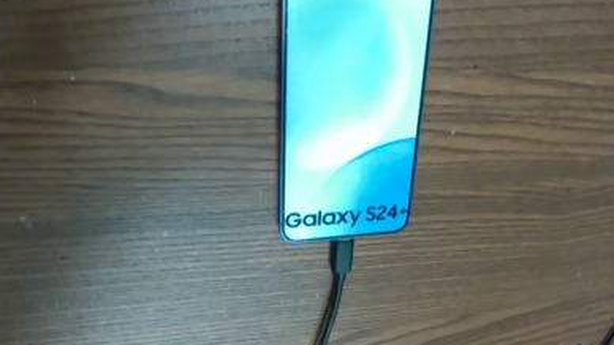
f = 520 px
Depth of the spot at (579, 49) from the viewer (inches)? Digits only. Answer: 11.6
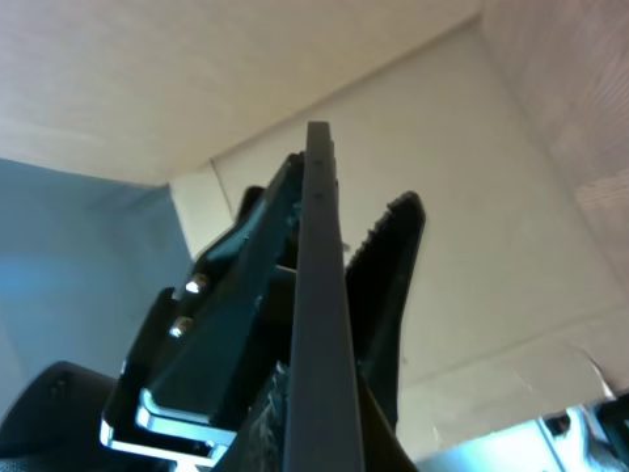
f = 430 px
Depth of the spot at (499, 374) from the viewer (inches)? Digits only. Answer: 32.0
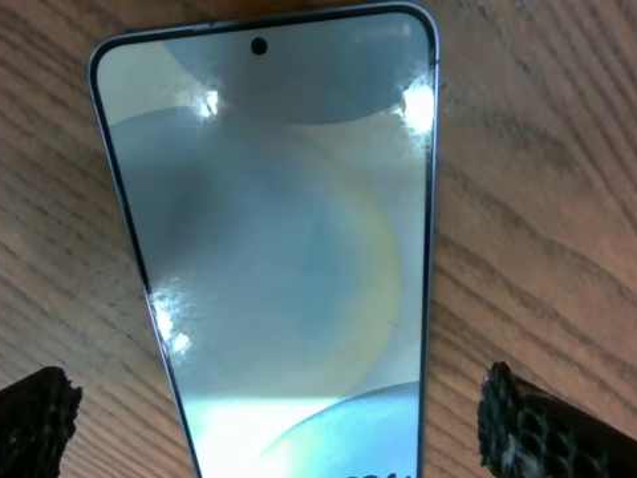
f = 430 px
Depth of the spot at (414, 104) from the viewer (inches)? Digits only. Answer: 3.8
